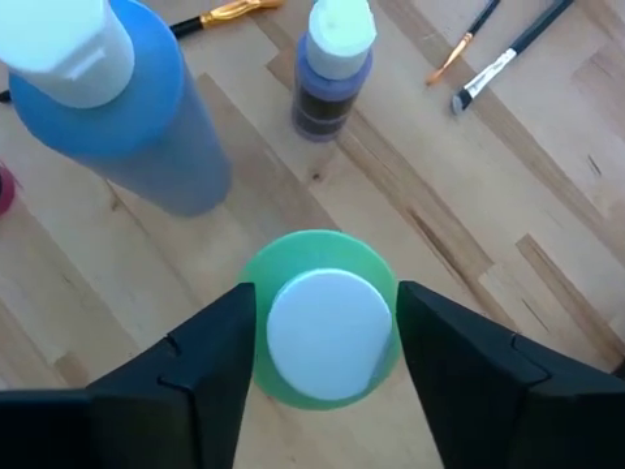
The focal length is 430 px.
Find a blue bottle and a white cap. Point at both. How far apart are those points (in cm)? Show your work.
Blue bottle: pixel (106, 98), depth ≈ 11.0 cm
White cap: pixel (59, 39), depth ≈ 9.1 cm
Gap across the image ≈ 0.7 cm
Depth gap = 11.0 - 9.1 = 1.9 cm
Total distance = √(gap across the image² + depth gap²) = √(0.7² + 1.9²) = 2.0 cm
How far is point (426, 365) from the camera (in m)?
0.089
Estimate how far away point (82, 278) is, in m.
0.246
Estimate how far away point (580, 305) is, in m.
0.254
